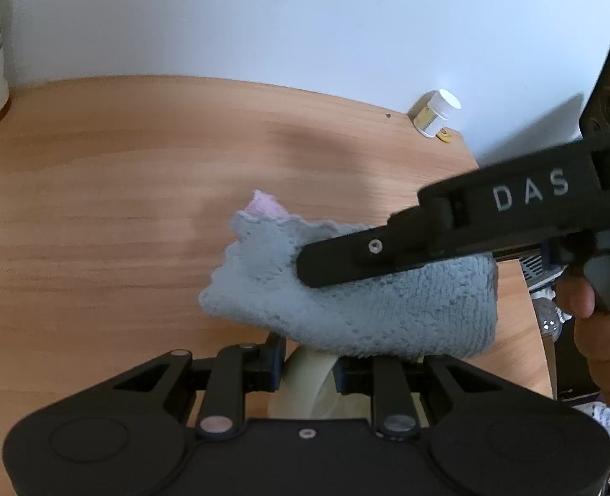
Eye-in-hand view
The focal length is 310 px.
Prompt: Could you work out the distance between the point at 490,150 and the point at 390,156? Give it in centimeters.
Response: 32.7cm

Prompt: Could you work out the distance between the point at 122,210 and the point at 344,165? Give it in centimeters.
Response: 21.9cm

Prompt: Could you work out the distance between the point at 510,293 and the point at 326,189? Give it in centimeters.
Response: 27.6cm

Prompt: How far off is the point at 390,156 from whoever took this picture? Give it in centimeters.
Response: 36.0cm

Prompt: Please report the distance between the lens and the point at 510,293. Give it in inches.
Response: 13.6in

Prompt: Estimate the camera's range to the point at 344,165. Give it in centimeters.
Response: 32.2cm

